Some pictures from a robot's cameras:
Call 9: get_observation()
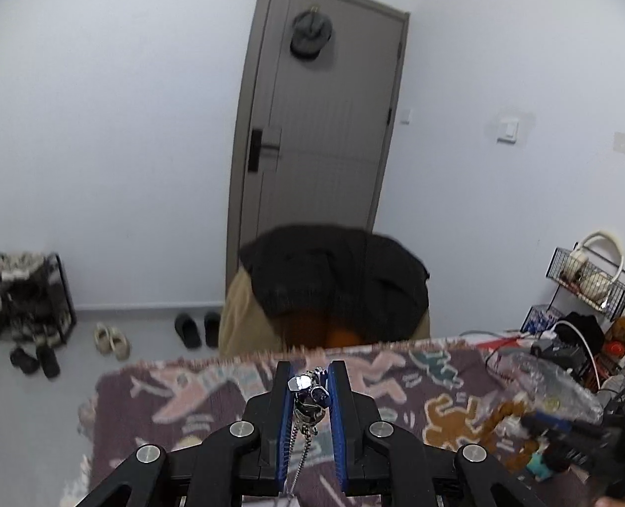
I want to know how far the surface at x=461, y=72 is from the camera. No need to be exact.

113cm

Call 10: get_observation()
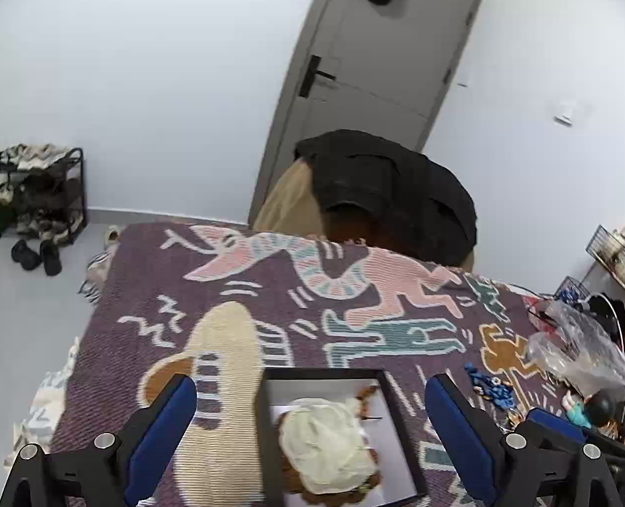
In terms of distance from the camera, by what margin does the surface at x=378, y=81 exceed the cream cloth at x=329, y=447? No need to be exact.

125cm

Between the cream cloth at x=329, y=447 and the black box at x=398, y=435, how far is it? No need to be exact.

6cm

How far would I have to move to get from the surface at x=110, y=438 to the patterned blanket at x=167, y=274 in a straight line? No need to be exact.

30cm

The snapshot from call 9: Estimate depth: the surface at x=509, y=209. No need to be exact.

97cm

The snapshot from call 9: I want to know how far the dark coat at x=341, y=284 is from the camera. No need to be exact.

73cm

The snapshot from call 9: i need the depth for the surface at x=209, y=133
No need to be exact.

140cm

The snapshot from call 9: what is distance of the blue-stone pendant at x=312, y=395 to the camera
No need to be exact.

10cm

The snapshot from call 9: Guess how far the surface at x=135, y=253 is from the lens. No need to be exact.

150cm

